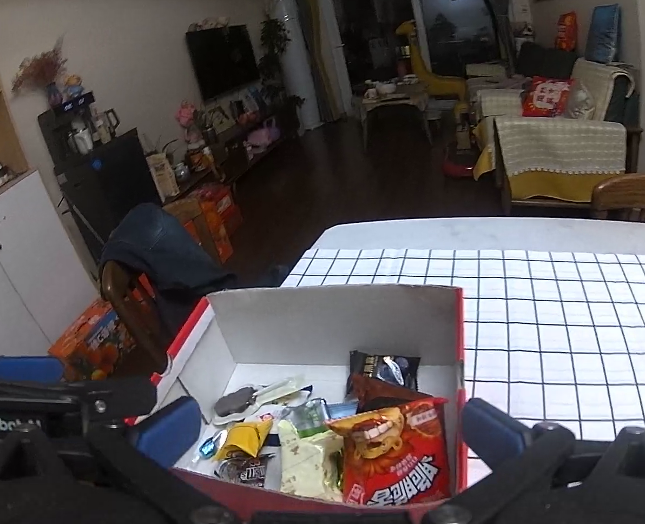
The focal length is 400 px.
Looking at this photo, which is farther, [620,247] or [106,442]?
[620,247]

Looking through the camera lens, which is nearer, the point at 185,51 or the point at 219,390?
the point at 219,390

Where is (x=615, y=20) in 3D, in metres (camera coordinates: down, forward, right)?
(-1.400, 1.472, 1.566)

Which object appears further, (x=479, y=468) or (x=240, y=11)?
(x=240, y=11)

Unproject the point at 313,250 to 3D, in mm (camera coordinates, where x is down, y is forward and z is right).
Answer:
(-20, 703, -17)

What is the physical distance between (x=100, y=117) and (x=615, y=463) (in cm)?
250.8

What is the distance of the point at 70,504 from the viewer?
0.048 metres

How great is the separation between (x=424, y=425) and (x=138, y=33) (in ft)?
10.739

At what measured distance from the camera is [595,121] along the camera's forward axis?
1620 mm

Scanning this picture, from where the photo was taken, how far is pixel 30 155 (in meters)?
1.821

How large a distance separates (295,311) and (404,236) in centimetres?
31.6

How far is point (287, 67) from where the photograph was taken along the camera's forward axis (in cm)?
438.8

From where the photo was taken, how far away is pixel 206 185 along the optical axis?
9.071 feet

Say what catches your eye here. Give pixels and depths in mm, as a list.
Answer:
- black packet (385, 366): 400 mm
- checked tablecloth (612, 329): 401 mm
- dark jacket (163, 258): 908 mm
- yellow packet (247, 437): 350 mm
- red packet (396, 453): 267 mm
- stick (234, 404): 412 mm

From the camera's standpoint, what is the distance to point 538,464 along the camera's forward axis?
0.065 m

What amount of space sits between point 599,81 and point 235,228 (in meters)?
2.421

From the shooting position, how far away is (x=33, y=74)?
1667 millimetres

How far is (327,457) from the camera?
288mm
